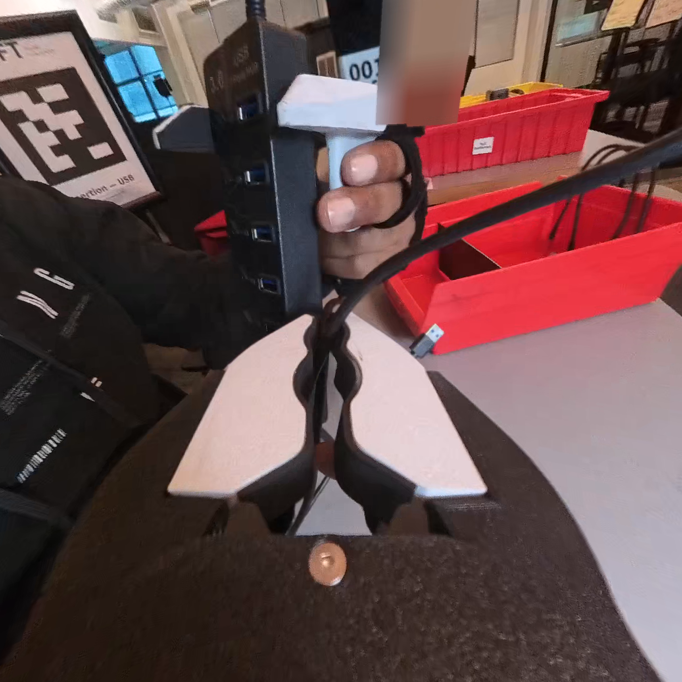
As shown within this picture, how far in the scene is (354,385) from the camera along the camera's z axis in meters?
0.092

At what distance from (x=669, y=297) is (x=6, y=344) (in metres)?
0.690

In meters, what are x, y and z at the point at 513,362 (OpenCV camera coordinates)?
(0.185, 0.023, 0.355)

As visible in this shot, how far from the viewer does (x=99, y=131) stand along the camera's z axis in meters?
0.586

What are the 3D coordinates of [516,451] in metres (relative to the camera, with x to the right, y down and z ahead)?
(0.039, 0.025, 0.074)

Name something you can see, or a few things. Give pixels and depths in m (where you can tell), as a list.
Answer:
- usb hub (272,189): 0.124 m
- tabletop (565,431): 0.284 m
- loose plug (427,341): 0.350 m
- framed sign (45,118): 0.527 m
- black cable (483,221)
- red bin (544,271): 0.321 m

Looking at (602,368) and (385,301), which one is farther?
(385,301)

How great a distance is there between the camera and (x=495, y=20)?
15.220ft

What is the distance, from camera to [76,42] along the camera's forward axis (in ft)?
1.732

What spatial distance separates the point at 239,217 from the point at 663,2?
118.63 inches

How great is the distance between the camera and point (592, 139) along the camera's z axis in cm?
77.9

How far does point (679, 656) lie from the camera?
0.177 meters

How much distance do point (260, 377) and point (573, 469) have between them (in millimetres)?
279

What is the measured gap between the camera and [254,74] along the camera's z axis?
0.107m

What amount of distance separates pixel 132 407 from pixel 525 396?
1.317ft

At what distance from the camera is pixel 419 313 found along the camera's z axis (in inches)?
14.36

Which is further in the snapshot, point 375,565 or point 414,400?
point 414,400

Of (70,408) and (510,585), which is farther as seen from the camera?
(70,408)
